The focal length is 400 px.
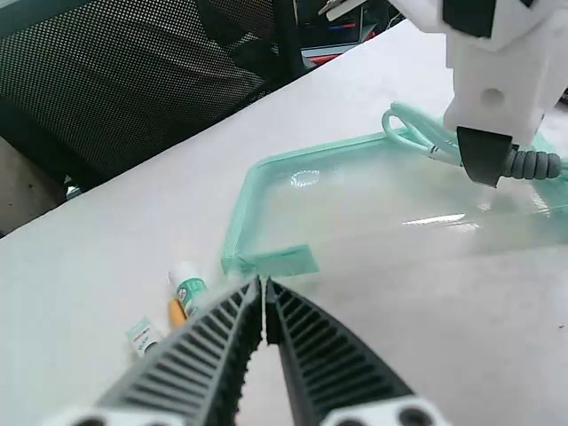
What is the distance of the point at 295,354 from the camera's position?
0.10 meters

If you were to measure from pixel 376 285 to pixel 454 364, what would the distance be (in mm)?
58

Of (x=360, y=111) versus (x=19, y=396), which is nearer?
(x=19, y=396)

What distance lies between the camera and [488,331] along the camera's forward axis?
0.19 m

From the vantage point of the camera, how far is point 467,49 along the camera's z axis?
0.16 m

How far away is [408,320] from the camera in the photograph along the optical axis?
20.8 cm

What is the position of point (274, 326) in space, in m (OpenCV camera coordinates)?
(-0.003, 0.033, 0.119)

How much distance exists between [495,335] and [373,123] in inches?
8.13

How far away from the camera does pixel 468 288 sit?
21.1cm

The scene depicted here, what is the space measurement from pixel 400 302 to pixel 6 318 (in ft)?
0.98

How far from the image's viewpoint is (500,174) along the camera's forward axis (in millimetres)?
193

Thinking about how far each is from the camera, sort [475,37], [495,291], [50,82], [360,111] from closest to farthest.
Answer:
[475,37] < [495,291] < [360,111] < [50,82]

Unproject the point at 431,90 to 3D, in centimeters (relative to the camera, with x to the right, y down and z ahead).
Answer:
(12.9, -10.7, 35.3)

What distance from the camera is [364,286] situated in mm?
231

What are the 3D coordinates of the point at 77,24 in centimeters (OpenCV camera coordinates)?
(-26.0, -23.8, 50.6)

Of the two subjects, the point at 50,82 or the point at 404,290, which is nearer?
the point at 404,290

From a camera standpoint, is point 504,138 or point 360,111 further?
point 360,111

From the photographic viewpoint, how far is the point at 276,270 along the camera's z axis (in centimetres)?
25.4

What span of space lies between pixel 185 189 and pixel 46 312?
143mm

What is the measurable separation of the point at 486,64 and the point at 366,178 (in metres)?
0.14

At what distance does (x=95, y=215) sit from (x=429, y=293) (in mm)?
302

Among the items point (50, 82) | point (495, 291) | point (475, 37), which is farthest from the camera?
point (50, 82)

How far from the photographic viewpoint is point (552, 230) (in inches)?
8.62
